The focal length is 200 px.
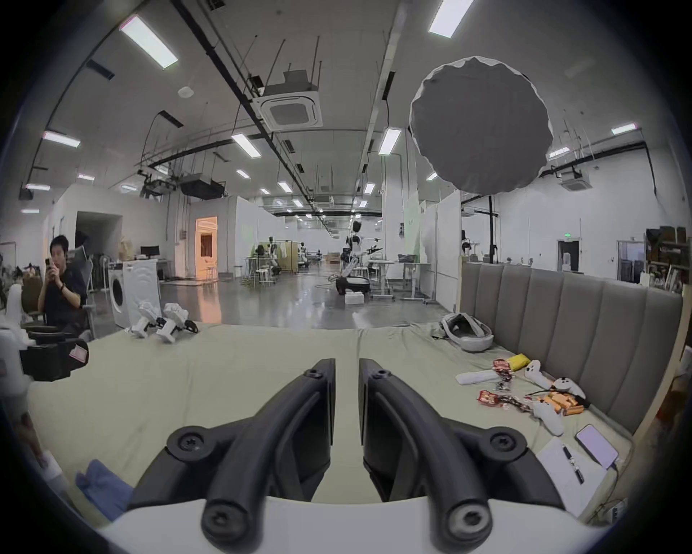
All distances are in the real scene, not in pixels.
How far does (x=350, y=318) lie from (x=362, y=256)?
2.024m

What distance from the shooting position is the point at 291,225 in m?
7.542

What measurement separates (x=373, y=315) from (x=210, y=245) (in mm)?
6718

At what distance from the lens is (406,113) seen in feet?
13.271

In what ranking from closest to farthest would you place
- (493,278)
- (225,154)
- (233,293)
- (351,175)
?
(493,278)
(233,293)
(225,154)
(351,175)

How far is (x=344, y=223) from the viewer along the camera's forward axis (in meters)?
7.471

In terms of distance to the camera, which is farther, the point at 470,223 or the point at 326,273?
the point at 470,223

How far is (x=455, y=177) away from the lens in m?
1.027

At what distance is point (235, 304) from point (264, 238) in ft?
14.402

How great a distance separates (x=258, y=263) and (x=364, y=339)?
6145 millimetres

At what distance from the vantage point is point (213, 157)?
17.771ft

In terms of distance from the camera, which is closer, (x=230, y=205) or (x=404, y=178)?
(x=404, y=178)

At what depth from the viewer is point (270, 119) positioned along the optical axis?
2803 millimetres

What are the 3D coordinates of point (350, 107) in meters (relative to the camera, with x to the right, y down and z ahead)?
(0.131, -4.596, 4.310)

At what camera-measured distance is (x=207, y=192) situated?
5.800 m

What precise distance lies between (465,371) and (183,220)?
8772 mm

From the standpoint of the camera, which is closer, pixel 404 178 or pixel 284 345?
pixel 284 345

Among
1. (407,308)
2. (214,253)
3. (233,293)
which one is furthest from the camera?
(214,253)

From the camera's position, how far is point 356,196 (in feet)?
24.586

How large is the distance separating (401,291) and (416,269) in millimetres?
642

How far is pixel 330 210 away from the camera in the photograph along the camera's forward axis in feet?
25.039

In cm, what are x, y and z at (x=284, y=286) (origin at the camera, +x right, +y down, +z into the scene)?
(-167.4, 24.6, 539.3)

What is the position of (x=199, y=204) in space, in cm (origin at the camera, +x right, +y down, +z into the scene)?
(-558.4, -279.3, 623.5)
